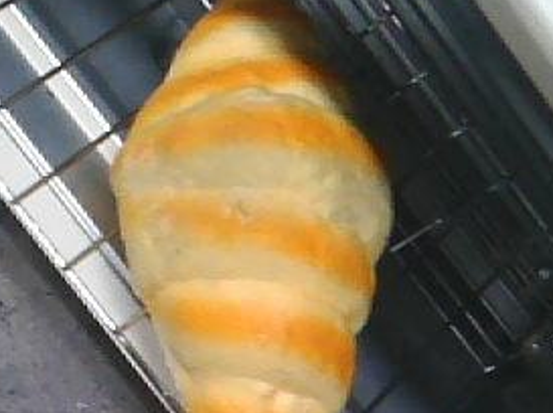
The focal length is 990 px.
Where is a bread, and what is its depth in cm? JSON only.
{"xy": [250, 185], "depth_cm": 25.1}
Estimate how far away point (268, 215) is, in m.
0.250
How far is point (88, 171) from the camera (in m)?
0.320
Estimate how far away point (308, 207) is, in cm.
25.2
